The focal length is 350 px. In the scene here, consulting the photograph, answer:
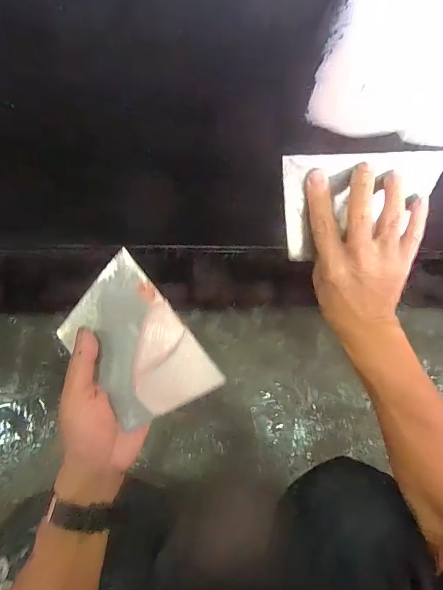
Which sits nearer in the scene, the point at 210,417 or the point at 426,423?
the point at 426,423

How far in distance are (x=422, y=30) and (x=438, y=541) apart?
20.02 inches

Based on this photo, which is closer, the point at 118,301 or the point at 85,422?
the point at 85,422

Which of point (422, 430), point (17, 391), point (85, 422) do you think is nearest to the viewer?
point (85, 422)

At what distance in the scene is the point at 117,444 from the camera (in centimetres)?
29.0

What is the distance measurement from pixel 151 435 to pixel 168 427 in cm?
4.0

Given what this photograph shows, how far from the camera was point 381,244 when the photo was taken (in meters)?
0.327

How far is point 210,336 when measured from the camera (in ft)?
2.647

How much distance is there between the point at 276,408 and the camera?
774mm

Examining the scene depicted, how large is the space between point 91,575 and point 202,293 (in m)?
0.614

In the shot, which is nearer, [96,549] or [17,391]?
[96,549]

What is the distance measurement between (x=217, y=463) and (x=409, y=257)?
1.920 ft

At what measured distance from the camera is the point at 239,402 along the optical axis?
2.543ft

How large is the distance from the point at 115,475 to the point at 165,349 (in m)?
0.120

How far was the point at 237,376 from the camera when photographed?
790mm

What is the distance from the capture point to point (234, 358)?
0.792 meters

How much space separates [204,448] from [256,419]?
0.131 meters

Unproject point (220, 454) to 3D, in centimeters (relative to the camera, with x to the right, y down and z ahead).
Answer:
(-0.2, 34.9, 73.4)

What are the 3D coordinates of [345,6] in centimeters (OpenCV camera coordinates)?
(6.8, -15.8, 21.5)

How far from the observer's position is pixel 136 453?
0.985 ft

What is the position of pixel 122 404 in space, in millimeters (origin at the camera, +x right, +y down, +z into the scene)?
(-88, 97, 297)

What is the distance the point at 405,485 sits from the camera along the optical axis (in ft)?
1.129

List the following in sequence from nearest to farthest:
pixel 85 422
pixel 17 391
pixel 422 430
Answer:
pixel 85 422
pixel 422 430
pixel 17 391
